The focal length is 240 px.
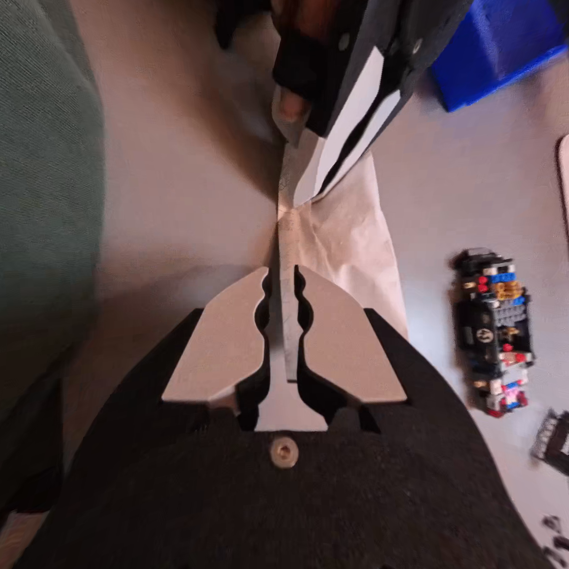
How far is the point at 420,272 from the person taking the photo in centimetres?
22.3

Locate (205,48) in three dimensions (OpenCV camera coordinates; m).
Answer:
(-0.056, -0.166, 0.168)

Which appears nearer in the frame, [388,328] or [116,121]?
[388,328]

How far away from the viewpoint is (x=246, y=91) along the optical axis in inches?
6.94

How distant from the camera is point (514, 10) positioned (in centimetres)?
27.7

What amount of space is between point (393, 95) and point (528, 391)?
1.102 feet

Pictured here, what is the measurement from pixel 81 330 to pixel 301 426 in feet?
0.515

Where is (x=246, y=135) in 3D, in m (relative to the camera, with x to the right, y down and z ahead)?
(-0.028, -0.109, 0.175)

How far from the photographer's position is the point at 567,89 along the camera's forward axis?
0.310 meters

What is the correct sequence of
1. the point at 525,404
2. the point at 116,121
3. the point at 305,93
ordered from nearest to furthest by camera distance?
the point at 305,93, the point at 116,121, the point at 525,404

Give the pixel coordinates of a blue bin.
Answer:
(498, 55)

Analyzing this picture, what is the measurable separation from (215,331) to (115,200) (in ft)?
0.400

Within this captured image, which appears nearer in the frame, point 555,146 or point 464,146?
point 464,146

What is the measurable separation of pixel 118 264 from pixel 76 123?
7.3 cm

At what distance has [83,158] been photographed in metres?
0.123

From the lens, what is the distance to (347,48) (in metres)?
0.099

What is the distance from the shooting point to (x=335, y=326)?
0.284 feet

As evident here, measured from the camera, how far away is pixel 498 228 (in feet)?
0.852
